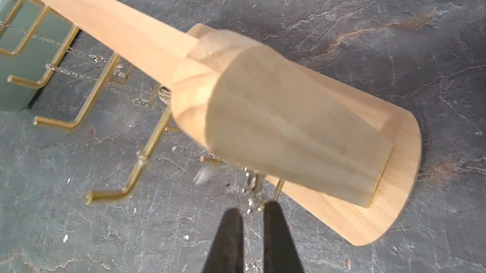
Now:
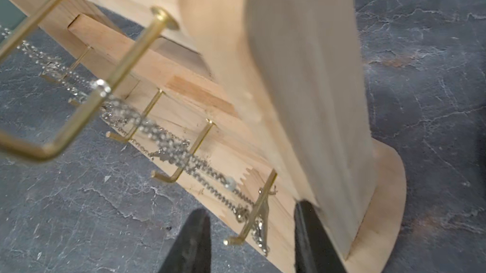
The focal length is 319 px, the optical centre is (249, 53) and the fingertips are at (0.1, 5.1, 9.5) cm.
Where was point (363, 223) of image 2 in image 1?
[382, 177]
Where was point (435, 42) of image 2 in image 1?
out of view
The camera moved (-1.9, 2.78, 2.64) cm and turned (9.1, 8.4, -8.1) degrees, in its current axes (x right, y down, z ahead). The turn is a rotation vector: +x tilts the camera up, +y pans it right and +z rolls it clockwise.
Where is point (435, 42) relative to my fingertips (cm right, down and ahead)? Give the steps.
In image 1: out of view, so can't triangulate
Estimated depth ~ 23.3 cm
Right of the camera = (x - centre x) * depth / focal length = (435 - 249) * 23.3 / 319 = 13.6 cm
Down from the camera = (y - centre y) * depth / focal length = (42 - 53) * 23.3 / 319 = -0.8 cm
Offset = (right, down, depth) - fingertips = (13.6, -0.8, 23.3) - (0.1, 5.1, 9.5) = (13.5, -5.9, 13.8) cm
Would closing now pinch that exact spot? no
